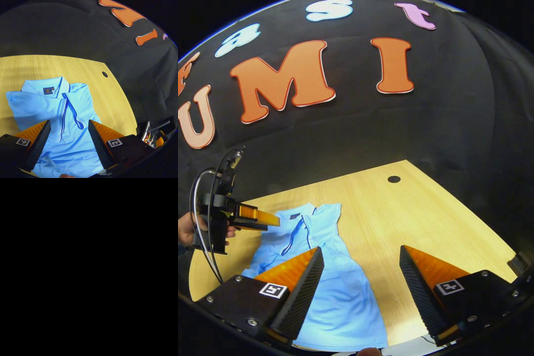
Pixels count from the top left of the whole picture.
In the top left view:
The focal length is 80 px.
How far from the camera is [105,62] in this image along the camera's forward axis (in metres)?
0.616

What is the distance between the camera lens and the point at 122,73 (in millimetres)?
614

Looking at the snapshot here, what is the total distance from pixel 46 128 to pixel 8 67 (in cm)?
29.8

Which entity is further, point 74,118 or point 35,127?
point 74,118

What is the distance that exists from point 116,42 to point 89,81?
31.4cm

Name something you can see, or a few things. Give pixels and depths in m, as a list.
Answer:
- shirt (70, 116): 0.238 m

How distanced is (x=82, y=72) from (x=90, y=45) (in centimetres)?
17.3

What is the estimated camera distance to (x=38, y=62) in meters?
0.272

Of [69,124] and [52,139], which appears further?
[69,124]

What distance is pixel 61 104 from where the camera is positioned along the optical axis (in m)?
0.228

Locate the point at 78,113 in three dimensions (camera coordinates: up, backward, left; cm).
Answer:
(-9.5, -25.2, 3.2)

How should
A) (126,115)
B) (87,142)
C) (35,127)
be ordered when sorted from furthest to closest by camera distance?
(126,115), (87,142), (35,127)

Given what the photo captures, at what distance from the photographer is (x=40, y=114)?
17.5 centimetres

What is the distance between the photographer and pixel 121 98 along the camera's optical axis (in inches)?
20.90

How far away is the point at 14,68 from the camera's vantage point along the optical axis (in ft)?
0.618

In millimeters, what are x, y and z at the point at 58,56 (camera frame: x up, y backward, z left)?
(197, -364, 152)

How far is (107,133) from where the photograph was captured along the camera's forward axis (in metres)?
0.095

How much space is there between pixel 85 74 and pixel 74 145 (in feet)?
1.214
